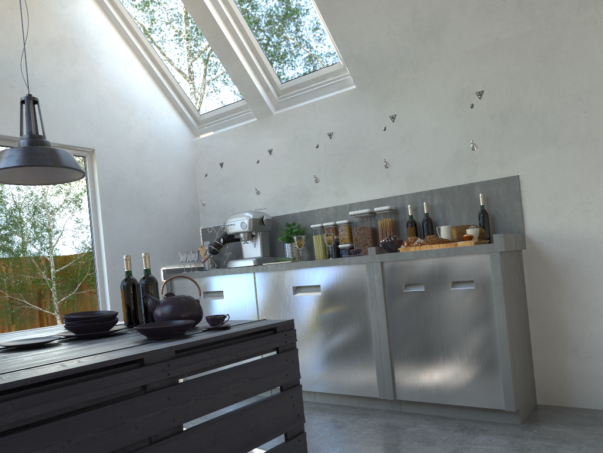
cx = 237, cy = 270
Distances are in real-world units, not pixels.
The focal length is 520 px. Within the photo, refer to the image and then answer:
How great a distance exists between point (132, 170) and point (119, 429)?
3.40m

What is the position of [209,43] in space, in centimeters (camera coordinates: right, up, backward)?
(-21, 184, -419)

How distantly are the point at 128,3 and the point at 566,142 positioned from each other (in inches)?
139

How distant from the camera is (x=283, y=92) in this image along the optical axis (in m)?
4.45

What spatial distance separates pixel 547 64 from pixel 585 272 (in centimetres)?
130

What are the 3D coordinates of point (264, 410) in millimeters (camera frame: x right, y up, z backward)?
(95, -532, -1966)

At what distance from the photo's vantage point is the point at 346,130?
4068 millimetres

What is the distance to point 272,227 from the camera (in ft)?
15.0

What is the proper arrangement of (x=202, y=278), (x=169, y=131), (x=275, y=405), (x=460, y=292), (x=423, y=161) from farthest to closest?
1. (x=169, y=131)
2. (x=202, y=278)
3. (x=423, y=161)
4. (x=460, y=292)
5. (x=275, y=405)

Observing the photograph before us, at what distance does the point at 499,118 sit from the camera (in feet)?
11.0

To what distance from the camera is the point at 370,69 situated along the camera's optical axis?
3.84 meters

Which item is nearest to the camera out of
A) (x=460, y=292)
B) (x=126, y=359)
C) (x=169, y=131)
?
(x=126, y=359)

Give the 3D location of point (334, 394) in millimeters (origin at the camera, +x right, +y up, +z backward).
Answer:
(690, -901, -3740)

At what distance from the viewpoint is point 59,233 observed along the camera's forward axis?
4022 mm

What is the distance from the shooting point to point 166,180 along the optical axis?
4.84 metres

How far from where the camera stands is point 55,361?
5.13 feet

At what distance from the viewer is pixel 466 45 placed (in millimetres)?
3441

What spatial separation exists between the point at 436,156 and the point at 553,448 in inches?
78.9

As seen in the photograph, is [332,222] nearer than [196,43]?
Yes

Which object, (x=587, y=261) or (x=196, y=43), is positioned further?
(x=196, y=43)

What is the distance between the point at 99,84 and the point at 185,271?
1.78m

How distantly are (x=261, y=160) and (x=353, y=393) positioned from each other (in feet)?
7.20

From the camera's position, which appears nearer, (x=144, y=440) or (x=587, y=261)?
(x=144, y=440)
